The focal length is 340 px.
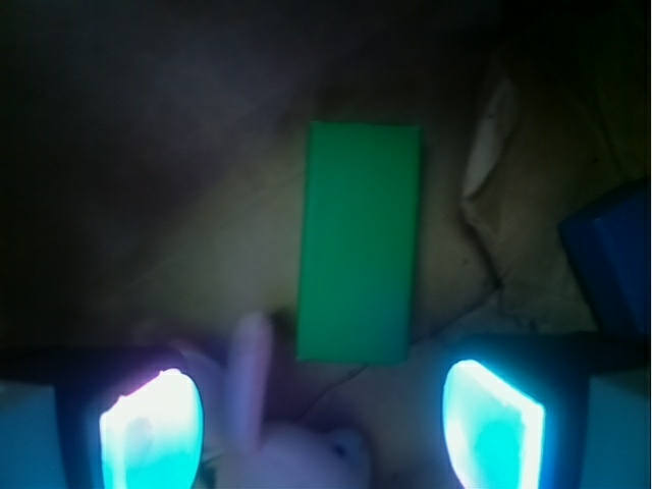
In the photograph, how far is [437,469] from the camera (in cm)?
8.4

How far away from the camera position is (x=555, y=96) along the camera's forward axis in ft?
0.27

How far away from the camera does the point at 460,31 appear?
8.3 cm

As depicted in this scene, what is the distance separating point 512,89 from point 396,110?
31mm

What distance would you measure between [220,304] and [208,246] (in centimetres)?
1.5

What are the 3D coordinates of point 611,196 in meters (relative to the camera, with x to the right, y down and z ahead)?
(0.076, -0.014, 0.079)

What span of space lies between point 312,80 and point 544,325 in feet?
0.28

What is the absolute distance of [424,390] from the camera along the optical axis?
0.09 meters

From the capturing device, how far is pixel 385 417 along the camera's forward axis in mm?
85

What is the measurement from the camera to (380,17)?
8.3cm

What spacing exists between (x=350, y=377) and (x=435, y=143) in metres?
0.06

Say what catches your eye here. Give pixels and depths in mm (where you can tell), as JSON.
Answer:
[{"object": "green block", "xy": [359, 241], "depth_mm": 77}, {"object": "pink plush", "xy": [296, 447]}, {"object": "blue block", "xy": [610, 261], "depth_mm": 73}]

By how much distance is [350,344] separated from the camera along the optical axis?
0.251ft

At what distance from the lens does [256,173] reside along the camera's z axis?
0.279ft

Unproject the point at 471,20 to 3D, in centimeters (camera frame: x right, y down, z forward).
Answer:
(4.2, -6.0, 8.3)
